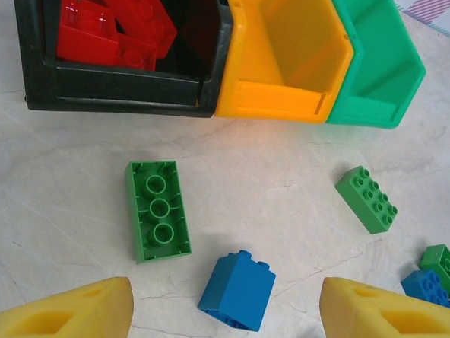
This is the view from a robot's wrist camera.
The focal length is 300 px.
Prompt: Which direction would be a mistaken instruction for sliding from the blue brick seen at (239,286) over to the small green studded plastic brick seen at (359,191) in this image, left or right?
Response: Left

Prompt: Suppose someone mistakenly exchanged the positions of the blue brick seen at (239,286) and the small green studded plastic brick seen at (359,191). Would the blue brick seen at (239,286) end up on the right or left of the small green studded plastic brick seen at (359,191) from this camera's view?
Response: Right

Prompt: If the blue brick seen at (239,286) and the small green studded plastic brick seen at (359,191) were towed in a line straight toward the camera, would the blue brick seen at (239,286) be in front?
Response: Yes

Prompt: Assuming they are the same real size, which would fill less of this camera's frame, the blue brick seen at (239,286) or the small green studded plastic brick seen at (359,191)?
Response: The small green studded plastic brick

